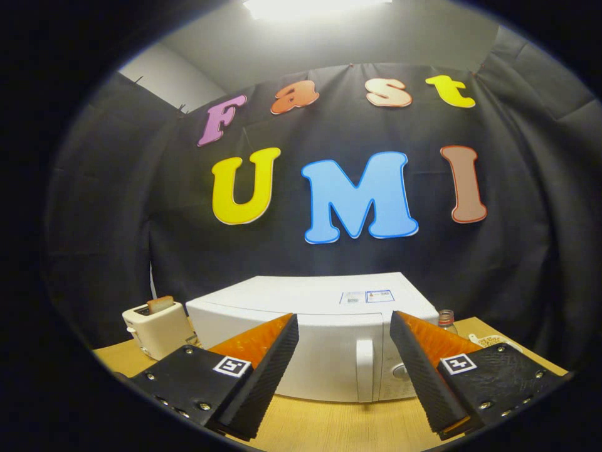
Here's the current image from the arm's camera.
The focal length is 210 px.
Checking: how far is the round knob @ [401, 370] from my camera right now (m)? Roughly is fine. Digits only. 0.19
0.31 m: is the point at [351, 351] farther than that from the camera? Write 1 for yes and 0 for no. 0
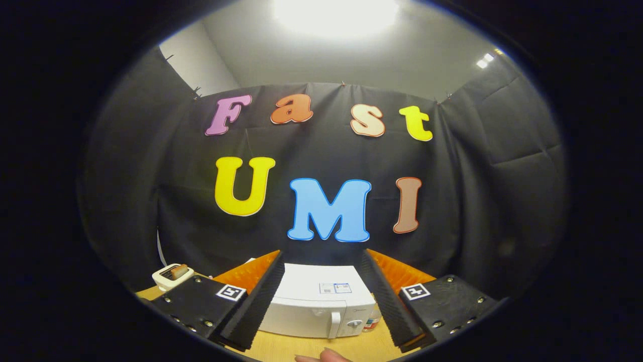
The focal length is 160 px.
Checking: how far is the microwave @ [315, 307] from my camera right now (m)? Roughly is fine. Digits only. 0.28
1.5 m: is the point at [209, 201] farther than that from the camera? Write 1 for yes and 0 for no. 0
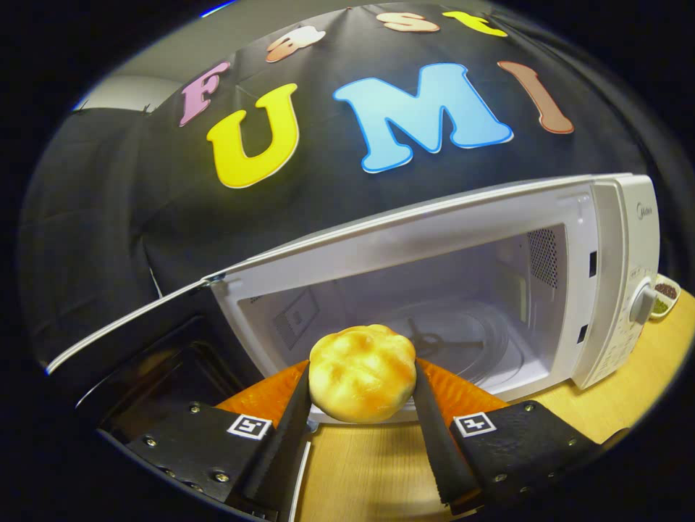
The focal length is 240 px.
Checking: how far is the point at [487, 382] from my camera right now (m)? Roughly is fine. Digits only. 0.18
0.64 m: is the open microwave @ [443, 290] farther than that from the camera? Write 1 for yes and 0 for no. 0
